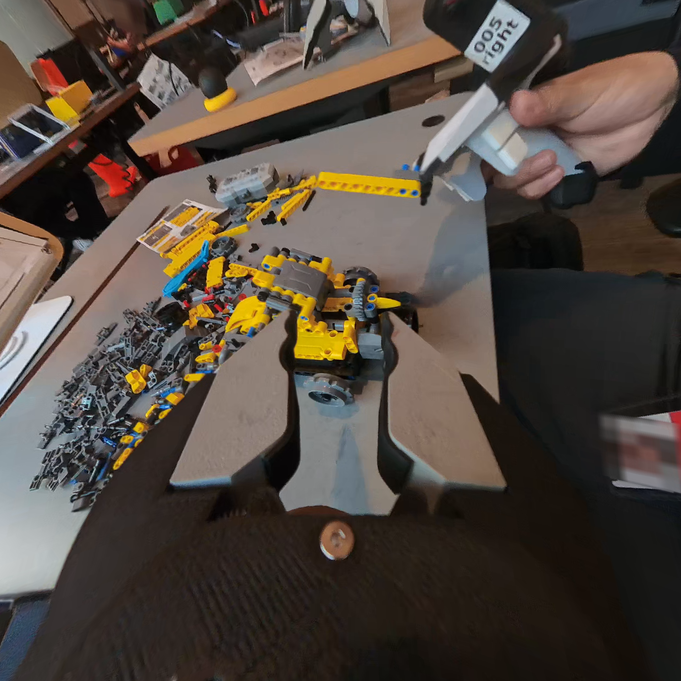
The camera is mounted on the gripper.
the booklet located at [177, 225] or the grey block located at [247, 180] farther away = booklet
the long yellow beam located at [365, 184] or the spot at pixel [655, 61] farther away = long yellow beam located at [365, 184]
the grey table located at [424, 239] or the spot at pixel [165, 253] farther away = spot at pixel [165, 253]
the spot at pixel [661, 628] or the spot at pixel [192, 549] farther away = spot at pixel [661, 628]
